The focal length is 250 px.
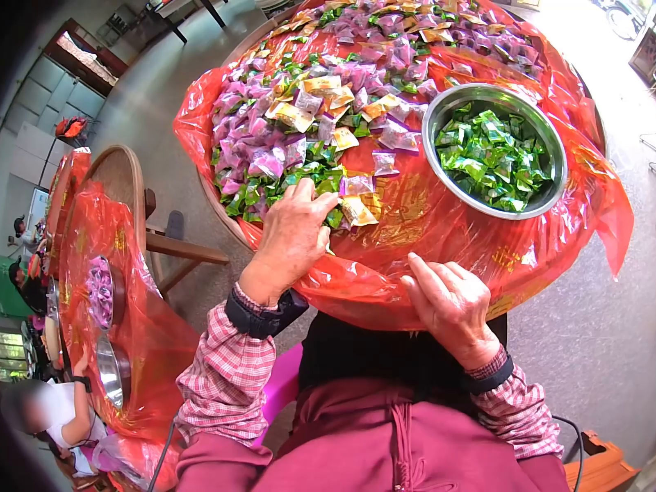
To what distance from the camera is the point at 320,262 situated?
0.310m

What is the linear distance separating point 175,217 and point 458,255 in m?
1.436

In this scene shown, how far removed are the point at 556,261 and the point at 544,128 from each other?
7.62 inches

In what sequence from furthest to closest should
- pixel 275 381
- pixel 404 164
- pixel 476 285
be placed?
pixel 275 381
pixel 404 164
pixel 476 285

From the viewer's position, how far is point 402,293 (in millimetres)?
265

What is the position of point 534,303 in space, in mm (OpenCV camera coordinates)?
(818, 235, 736)

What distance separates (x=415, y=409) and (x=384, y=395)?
0.056 m

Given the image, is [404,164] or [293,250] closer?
[293,250]

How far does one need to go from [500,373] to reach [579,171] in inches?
13.27

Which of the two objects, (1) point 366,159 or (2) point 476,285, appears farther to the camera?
(1) point 366,159

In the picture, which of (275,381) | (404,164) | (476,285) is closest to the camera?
(476,285)

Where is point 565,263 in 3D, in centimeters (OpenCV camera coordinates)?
(32.1, 2.3, 22.8)

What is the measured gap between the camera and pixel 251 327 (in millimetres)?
232

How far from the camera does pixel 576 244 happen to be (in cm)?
21.6

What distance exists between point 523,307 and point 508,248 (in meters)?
0.758

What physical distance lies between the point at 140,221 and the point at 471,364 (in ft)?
2.292

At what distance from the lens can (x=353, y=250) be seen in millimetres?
337

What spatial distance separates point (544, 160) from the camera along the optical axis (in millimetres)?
252

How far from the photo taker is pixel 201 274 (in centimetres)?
115.0

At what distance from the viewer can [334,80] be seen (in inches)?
13.42

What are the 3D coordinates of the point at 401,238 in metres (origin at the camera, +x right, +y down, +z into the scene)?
(0.094, -0.009, 0.312)

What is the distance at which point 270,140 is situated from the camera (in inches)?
14.52

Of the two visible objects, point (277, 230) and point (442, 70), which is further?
point (442, 70)
